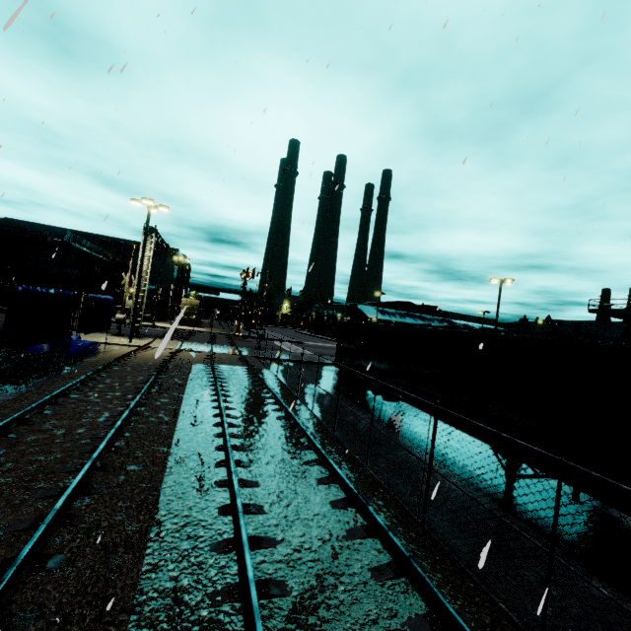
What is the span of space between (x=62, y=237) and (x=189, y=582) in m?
50.2

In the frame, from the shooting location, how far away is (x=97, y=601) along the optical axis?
330 cm

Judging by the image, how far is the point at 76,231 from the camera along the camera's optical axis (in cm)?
6581

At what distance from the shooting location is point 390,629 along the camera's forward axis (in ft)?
11.1

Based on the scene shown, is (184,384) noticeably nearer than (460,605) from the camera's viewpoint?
No

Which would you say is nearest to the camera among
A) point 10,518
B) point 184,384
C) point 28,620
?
point 28,620

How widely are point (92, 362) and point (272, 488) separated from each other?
13.1 metres

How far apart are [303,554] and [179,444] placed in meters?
4.30

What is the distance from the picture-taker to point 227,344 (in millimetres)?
30703

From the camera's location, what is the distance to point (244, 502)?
5.26 m

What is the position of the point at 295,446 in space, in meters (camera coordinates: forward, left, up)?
(7.90, 0.51, -3.27)

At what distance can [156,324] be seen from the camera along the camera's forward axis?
134 ft

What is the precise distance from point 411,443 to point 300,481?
578cm

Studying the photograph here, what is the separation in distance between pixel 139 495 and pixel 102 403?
5081mm

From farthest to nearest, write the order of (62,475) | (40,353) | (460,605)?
(40,353)
(62,475)
(460,605)

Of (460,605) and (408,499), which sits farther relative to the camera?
(408,499)

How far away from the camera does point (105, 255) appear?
55.9m

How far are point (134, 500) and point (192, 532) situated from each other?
1.29 meters

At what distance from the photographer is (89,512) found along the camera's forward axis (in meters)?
4.51

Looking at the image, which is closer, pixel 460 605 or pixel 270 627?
pixel 270 627

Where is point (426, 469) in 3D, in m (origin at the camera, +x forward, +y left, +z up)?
(8.66, -3.05, -4.24)

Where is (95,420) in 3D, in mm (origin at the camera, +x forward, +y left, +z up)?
(7824, 5465, -2604)

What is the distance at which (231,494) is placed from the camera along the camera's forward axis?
17.5 feet
